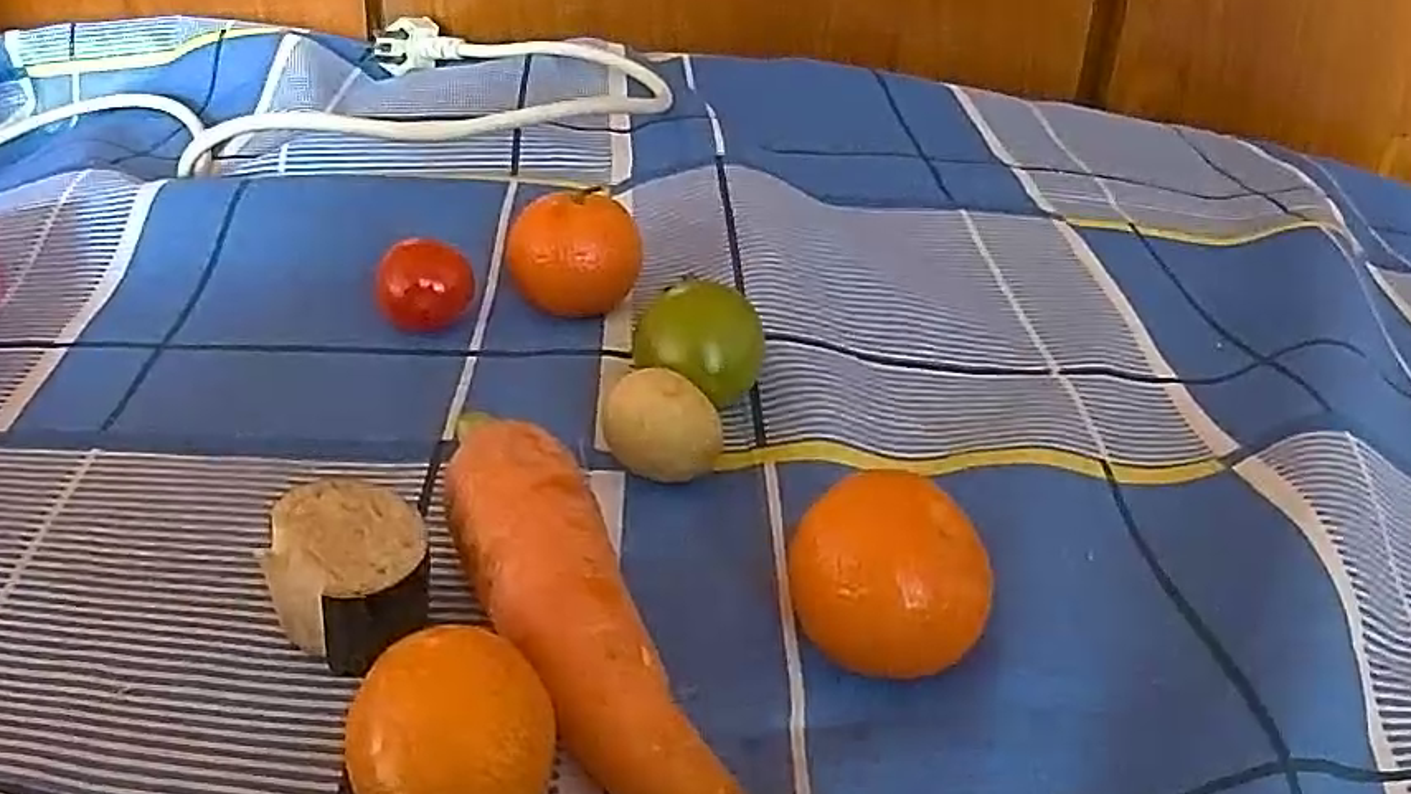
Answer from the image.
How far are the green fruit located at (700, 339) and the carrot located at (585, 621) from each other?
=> 3.8 in
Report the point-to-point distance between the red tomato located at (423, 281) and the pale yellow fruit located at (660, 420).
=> 3.6 in
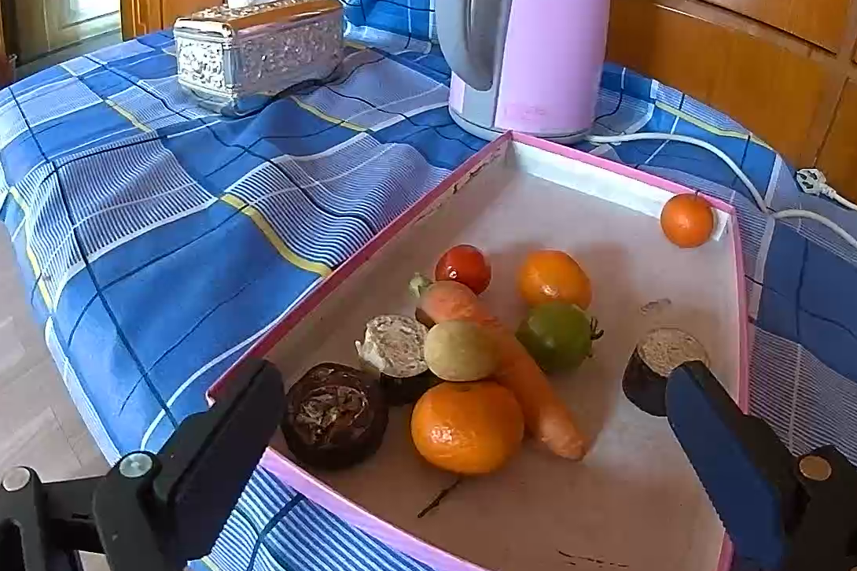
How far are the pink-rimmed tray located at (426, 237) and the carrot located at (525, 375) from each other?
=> 4.8 in
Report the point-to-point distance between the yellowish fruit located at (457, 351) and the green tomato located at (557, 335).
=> 2.1 in
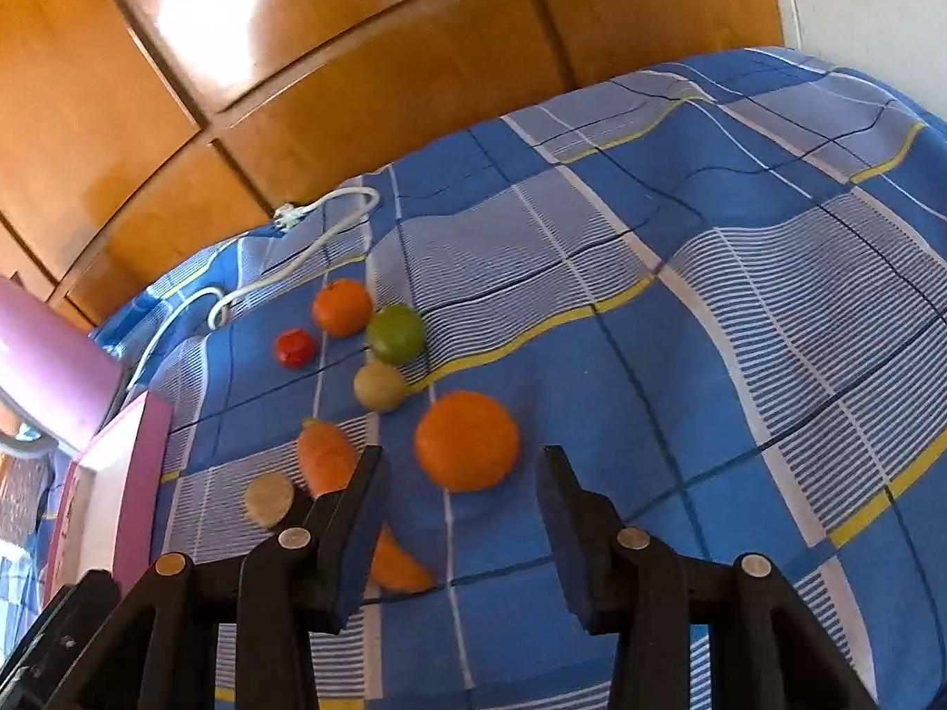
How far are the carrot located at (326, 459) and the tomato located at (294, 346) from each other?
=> 4.4 in
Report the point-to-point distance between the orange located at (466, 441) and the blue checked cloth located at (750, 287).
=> 5.8 in
